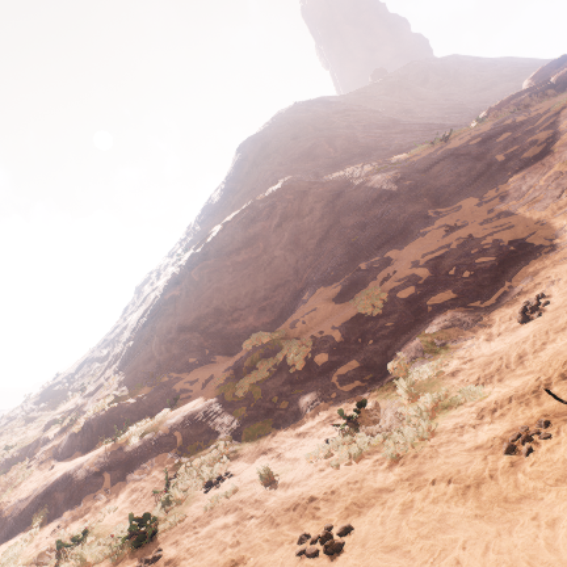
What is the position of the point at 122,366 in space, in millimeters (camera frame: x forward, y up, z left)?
(22574, -4631, 8940)

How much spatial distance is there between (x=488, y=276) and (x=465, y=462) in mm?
6435

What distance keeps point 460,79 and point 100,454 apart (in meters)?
68.3

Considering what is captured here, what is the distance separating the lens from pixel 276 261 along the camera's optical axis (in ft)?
71.2

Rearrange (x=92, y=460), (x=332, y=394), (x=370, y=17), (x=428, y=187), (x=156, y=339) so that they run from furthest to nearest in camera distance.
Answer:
(x=370, y=17) → (x=156, y=339) → (x=428, y=187) → (x=92, y=460) → (x=332, y=394)

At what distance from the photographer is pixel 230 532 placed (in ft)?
23.2

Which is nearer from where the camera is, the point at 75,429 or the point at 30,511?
the point at 30,511

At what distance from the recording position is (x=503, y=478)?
4861mm

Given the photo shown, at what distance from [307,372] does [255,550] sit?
6.56 meters

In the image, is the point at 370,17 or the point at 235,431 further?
the point at 370,17

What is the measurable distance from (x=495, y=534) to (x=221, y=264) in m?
20.1

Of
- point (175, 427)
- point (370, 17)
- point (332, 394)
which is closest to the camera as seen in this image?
point (332, 394)

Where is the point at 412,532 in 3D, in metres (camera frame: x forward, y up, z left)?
(4.66, -2.74, -1.40)

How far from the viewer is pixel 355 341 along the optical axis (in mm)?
12075

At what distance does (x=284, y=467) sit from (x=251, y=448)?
2.45 metres

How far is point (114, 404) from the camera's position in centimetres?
1843

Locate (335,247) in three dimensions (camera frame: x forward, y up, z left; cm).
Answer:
(1899, 159, -225)

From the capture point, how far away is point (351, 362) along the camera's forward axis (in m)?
11.5

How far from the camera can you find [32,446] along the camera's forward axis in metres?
23.0

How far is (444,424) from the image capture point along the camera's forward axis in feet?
23.0

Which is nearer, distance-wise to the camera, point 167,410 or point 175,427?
point 175,427

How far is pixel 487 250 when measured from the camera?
11.6 meters

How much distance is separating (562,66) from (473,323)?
30126mm
